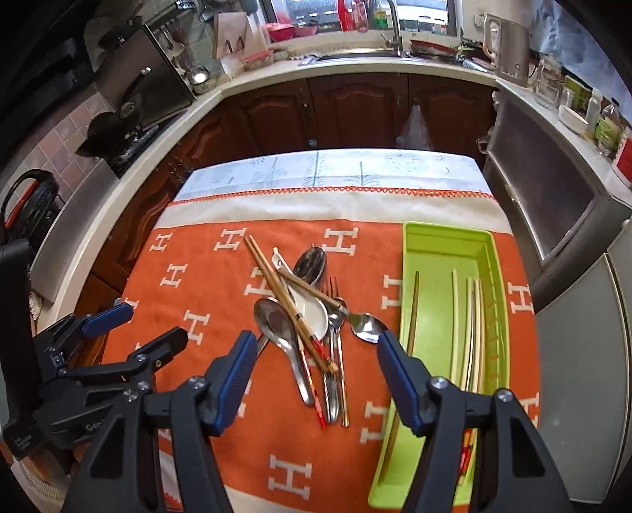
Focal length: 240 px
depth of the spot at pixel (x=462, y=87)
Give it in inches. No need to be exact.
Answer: That's 23 in.
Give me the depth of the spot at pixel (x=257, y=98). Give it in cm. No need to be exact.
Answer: The spot at pixel (x=257, y=98) sits about 75 cm away.
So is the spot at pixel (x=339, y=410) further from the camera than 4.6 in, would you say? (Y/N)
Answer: Y.
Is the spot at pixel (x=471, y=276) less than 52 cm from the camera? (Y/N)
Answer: Y.
